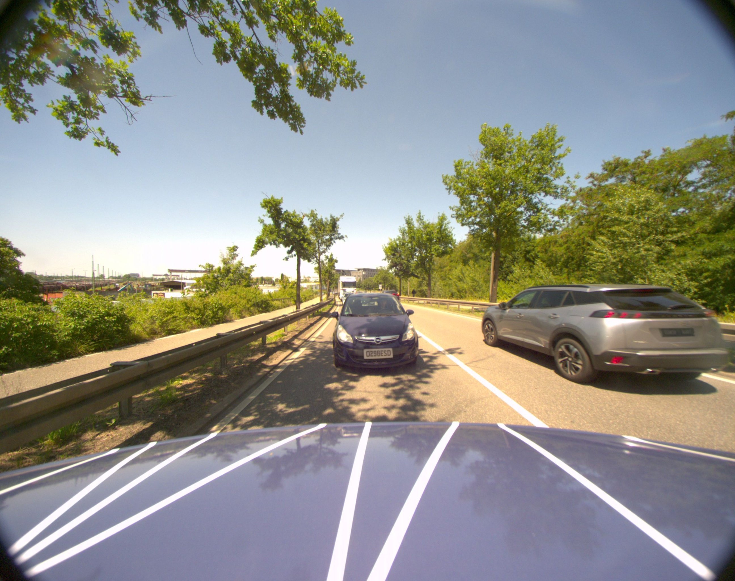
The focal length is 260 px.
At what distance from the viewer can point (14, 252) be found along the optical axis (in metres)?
9.14

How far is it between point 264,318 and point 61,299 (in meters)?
9.07

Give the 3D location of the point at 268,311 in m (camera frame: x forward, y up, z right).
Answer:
(17.88, -1.25, -6.97)

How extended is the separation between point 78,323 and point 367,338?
22.1 feet

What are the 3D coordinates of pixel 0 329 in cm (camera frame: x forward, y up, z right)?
(453, -63, -646)

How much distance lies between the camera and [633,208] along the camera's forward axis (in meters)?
13.7

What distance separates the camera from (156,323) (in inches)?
316

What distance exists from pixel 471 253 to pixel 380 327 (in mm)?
38504

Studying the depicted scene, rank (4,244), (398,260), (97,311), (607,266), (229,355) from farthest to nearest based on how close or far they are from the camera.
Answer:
1. (398,260)
2. (607,266)
3. (4,244)
4. (97,311)
5. (229,355)

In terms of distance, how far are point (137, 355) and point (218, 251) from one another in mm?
14941

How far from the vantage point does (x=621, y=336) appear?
3.23 meters

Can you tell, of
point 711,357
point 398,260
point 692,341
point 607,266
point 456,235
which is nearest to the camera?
point 711,357

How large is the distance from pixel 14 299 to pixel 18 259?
1450 mm

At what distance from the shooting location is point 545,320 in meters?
4.71

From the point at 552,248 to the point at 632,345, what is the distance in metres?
30.8

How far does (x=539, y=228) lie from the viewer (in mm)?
12025

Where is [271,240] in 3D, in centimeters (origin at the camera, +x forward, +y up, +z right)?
(1209, 245, -459)

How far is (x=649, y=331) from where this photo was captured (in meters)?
2.94

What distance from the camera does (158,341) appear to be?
7.76 meters

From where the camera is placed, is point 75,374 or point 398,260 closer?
point 75,374

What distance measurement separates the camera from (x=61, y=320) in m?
5.61

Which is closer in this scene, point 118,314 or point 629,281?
point 118,314

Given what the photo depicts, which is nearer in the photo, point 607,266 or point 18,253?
point 18,253
